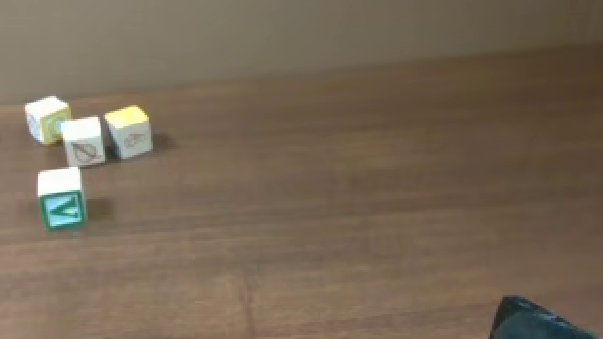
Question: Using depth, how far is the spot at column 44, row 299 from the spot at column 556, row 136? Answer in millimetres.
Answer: The distance from the spot at column 44, row 299 to the spot at column 556, row 136 is 416 mm.

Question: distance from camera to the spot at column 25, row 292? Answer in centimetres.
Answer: In this image, the depth of the spot at column 25, row 292 is roughly 36.4 cm.

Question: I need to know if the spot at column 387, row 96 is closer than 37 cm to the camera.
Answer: no

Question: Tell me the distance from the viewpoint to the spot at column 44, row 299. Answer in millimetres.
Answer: The spot at column 44, row 299 sits 359 mm from the camera.

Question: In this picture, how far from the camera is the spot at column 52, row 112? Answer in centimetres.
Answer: The spot at column 52, row 112 lies at roughly 50.4 cm from the camera.

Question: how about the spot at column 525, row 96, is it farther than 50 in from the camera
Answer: no

